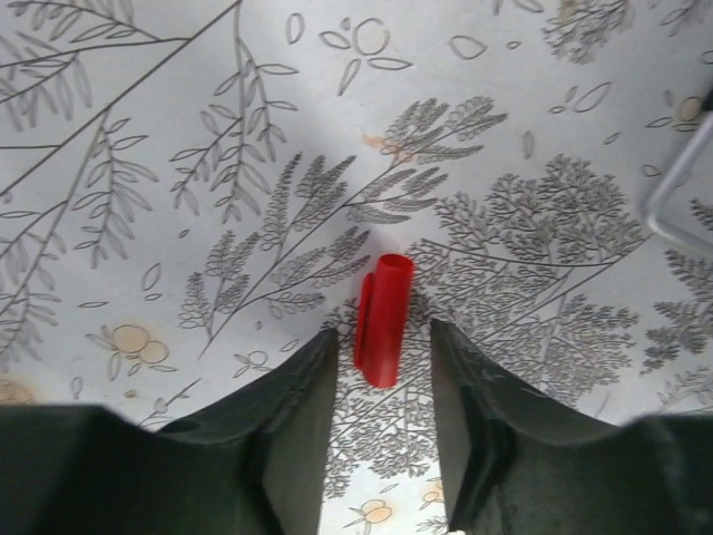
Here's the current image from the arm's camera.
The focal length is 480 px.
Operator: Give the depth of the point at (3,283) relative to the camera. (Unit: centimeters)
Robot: 13.1 centimetres
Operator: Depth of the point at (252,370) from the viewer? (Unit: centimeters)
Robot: 15.3 centimetres
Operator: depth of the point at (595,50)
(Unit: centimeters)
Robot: 12.0 centimetres
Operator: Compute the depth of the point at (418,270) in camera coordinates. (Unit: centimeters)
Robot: 14.4 centimetres
